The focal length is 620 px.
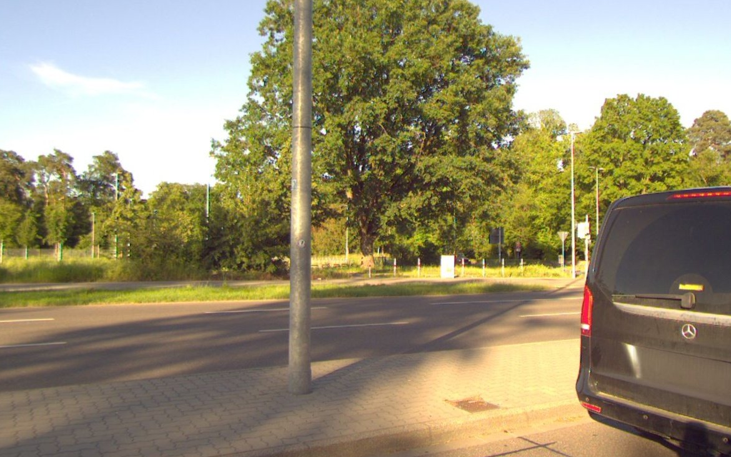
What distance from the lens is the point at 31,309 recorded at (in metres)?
12.7

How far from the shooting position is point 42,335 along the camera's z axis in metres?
9.01

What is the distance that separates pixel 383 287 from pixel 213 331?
11003 millimetres

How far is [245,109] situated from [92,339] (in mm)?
38284

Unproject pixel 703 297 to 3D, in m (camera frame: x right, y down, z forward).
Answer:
(1.95, 0.38, 3.56)

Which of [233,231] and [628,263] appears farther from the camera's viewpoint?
[233,231]

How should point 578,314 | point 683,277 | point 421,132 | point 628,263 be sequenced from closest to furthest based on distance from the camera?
point 683,277, point 628,263, point 578,314, point 421,132

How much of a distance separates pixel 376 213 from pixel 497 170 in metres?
8.81

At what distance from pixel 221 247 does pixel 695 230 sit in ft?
81.9

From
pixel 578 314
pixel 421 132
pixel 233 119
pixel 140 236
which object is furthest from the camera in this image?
pixel 233 119

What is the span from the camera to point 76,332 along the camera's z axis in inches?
370

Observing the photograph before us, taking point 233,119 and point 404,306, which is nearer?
point 404,306

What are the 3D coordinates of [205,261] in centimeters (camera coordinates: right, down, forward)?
(-687, 132, 2625)

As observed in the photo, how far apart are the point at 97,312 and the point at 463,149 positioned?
3131cm

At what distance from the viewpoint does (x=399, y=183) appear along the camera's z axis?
51.1 metres

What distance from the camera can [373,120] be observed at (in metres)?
37.3

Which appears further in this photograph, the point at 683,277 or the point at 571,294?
the point at 571,294

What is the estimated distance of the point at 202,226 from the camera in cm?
2650

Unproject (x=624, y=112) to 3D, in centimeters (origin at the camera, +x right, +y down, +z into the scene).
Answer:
(3201, -1378, 7645)

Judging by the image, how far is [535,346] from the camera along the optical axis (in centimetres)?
773

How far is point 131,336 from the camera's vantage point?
903 cm

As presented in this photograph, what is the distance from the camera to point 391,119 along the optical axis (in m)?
40.6

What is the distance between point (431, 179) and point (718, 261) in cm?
3832
